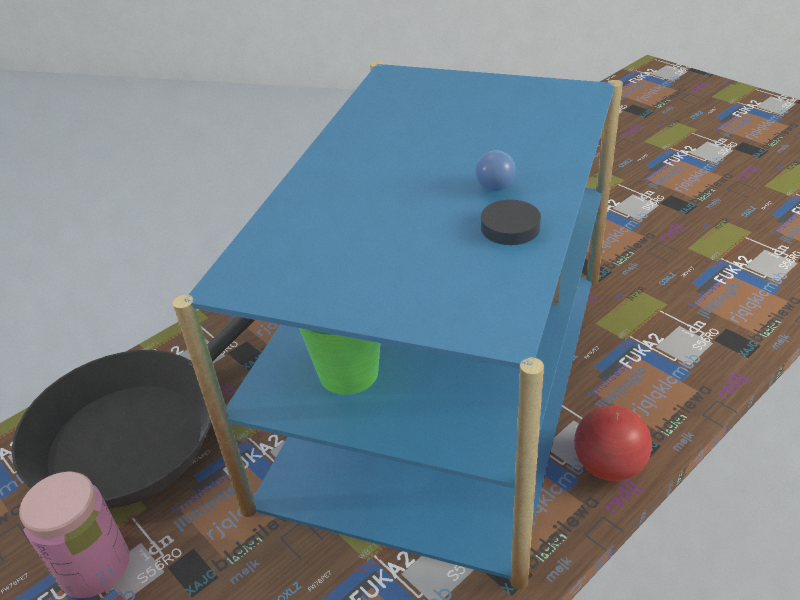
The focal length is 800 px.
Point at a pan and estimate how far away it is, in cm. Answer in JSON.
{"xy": [120, 422], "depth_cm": 100.9}
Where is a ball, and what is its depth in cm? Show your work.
Pixel: (495, 170)
Opposite edges: (481, 184), (509, 156)
Apparent size = √((509 - 481)² + (184 - 156)²) = 40 px
Physical size ≈ 3.7 cm
Depth = focal length · physical size / apparent size = 800 · 3.7 / 40 = 74.0 cm
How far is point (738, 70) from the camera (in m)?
3.068
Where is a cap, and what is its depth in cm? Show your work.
Pixel: (510, 222)
Opposite edges: (481, 222), (540, 222)
Apparent size = 540 - 481 = 59 px
Physical size ≈ 5.4 cm
Depth = focal length · physical size / apparent size = 800 · 5.4 / 59 = 73.2 cm
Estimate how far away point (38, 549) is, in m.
0.772
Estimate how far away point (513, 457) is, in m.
0.735
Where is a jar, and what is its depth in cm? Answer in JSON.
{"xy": [74, 534], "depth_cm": 76.5}
